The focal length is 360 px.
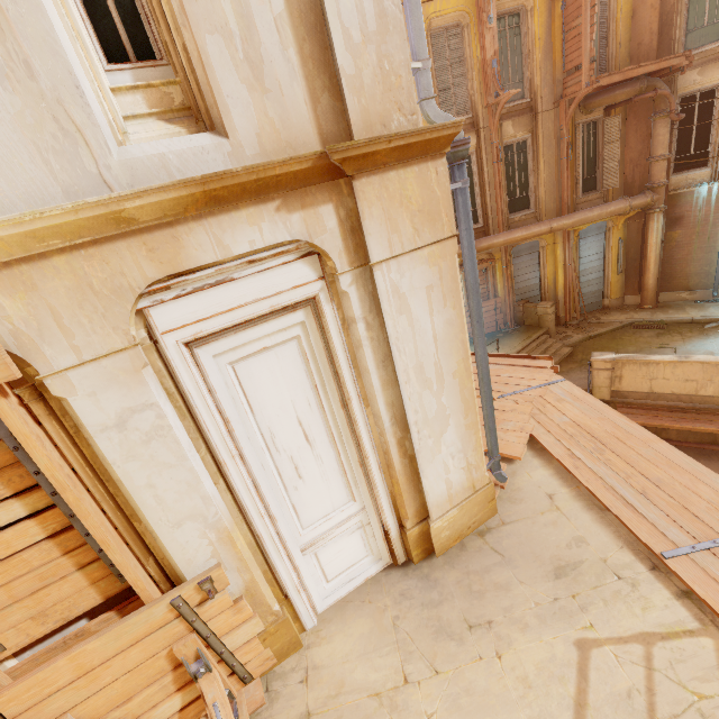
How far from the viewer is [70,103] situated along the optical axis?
7.41ft

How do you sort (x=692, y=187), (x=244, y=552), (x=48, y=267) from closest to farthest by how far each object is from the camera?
(x=48, y=267) < (x=244, y=552) < (x=692, y=187)

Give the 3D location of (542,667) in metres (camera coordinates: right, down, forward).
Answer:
(1.72, 2.91, 3.39)

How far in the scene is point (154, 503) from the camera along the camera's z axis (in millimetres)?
2947

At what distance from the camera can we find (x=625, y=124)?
45.2 ft

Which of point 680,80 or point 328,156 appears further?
point 680,80

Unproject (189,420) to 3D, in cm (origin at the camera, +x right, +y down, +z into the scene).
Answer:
(-142, 51, 301)

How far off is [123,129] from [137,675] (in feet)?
14.7

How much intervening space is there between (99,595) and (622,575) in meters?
5.19

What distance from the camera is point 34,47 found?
6.98ft

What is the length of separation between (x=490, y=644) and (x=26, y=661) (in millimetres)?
4170

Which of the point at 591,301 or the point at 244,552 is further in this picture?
the point at 591,301

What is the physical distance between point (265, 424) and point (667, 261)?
61.0ft

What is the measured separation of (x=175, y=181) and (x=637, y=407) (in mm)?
13580

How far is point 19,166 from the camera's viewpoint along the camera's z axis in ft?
7.30

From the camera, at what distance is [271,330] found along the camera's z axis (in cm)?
321

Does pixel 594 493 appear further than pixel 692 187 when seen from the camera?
No

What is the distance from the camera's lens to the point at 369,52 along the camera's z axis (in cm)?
286

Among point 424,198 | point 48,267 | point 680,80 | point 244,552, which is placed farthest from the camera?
point 680,80

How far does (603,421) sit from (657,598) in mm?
2857

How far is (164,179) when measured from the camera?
2.58 metres

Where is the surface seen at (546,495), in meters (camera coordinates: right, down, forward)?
(2.63, 1.92, 5.05)

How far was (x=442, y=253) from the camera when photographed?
11.5 feet
